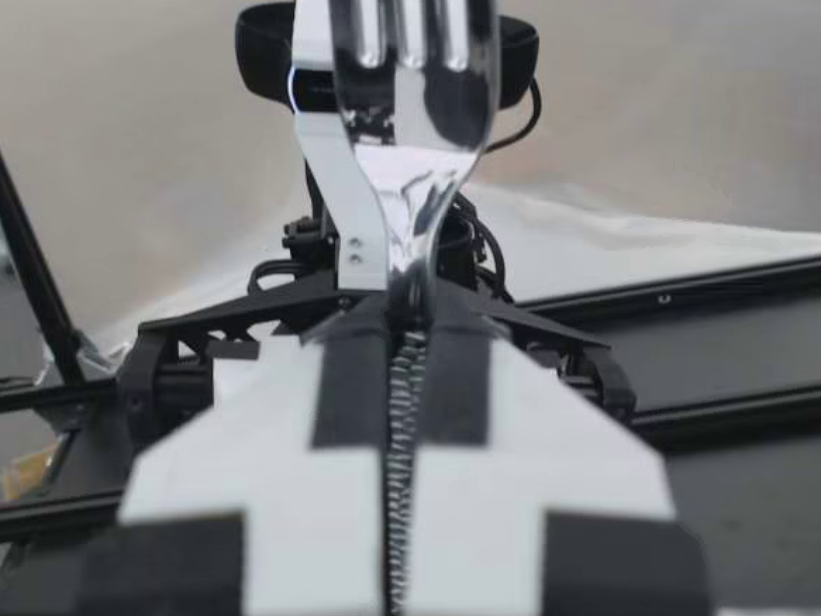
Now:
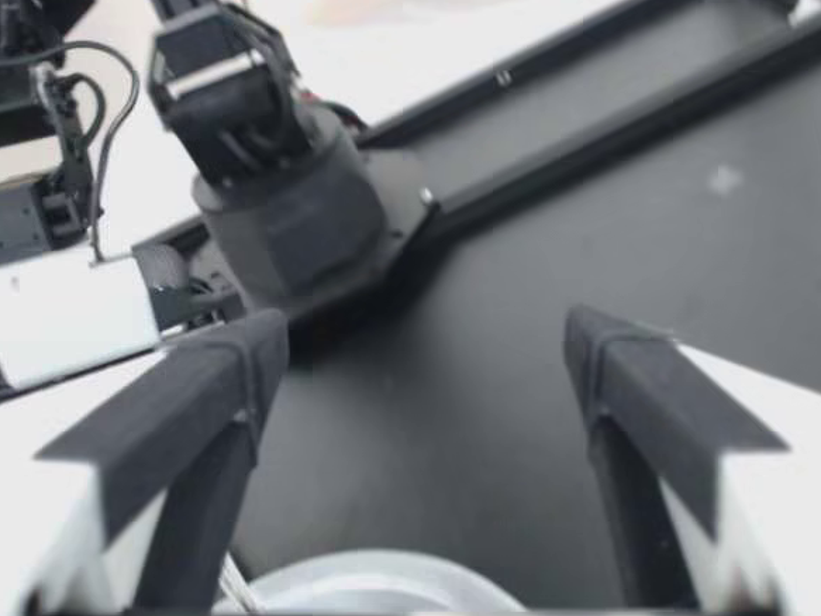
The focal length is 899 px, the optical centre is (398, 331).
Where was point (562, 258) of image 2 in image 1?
[707, 535]
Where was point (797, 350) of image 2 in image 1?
out of view
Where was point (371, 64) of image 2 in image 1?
[524, 230]
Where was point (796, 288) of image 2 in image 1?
out of view
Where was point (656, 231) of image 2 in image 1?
[817, 542]
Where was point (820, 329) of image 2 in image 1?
out of view
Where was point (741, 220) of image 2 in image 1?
out of view
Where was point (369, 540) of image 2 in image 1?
out of view
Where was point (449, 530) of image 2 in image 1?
out of view
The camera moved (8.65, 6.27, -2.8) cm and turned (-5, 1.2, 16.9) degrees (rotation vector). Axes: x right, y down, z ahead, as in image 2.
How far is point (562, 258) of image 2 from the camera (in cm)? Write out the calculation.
Match in image 1: (707, 535)
Lens distortion: small
Without the rotation = (707, 535) rotated by (5, -1.2, -16.9) degrees = (717, 360)
Disparity in x = 717 - 562 = 155 px
Pixels from centre = 717 - 398 = 319 px
Depth = (focal length * move right - pixels from centre * move ahead) / disparity = (899 * 8.65 - 319 * (-2.8)) / 155 = (7776.35 - (-893.2)) / 155 = 8669.55 / 155 = 55.9 cm
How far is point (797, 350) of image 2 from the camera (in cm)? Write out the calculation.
Match in image 1: out of view, so can't triangulate
Estimated depth: about 43.1 cm
